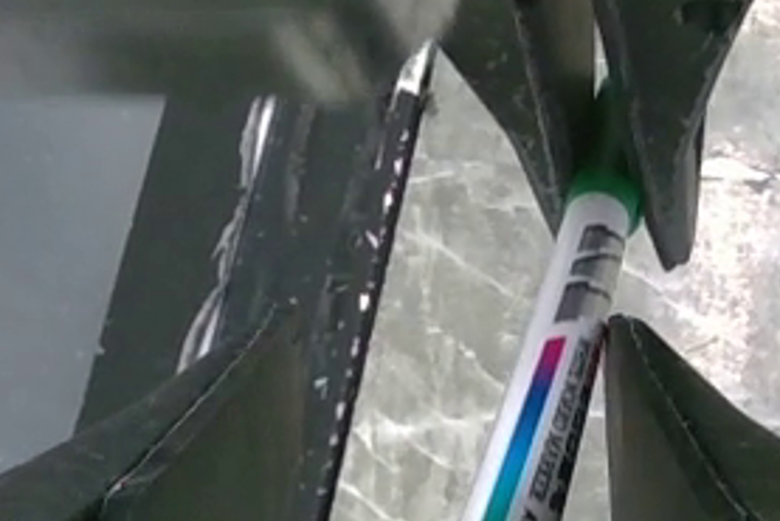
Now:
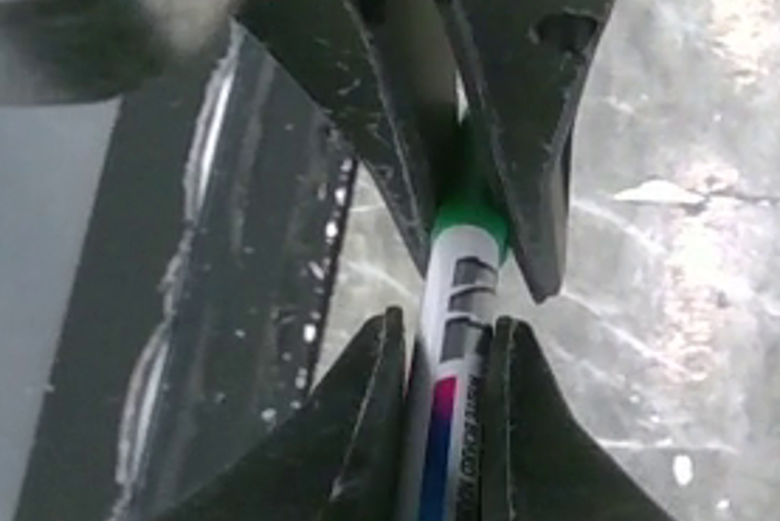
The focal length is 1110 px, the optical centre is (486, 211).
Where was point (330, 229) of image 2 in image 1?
[387, 199]
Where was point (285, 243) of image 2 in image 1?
[341, 212]
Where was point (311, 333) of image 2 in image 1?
[365, 302]
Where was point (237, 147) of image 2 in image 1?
[294, 117]
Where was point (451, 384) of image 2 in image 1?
moved
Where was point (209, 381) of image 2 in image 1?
[262, 347]
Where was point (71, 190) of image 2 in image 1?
[125, 154]
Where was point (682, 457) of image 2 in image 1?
hidden
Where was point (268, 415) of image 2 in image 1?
[320, 383]
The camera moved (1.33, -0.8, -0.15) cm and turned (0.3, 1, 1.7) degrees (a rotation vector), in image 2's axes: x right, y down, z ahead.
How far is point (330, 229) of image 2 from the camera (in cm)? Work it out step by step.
Same point in image 1: (387, 199)
Lens distortion: small
Corrected for the turn = (387, 199) rotated by (-0.3, -1, -1.7) degrees = (367, 208)
Shift in x = 367 - 330 = 37 px
Pixels from centre = 367 - 486 = -119 px
Depth = (focal length · move right - pixels from centre · move ahead) / shift = (1110 · 1.33 - (-119) · (-0.15)) / 37 = (1476.3 - 17.85) / 37 = 1458.45 / 37 = 39.4 cm
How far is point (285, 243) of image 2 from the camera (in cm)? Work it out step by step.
Same point in image 1: (341, 212)
Lens distortion: small
Corrected for the turn = (341, 212) rotated by (-0.3, -1, -1.7) degrees = (321, 222)
Shift in x = 321 - 285 = 36 px
Pixels from centre = 321 - 486 = -165 px
Depth = (focal length · move right - pixels from centre · move ahead) / shift = (1110 · 1.33 - (-165) · (-0.15)) / 36 = (1476.3 - 24.75) / 36 = 1451.55 / 36 = 40.3 cm
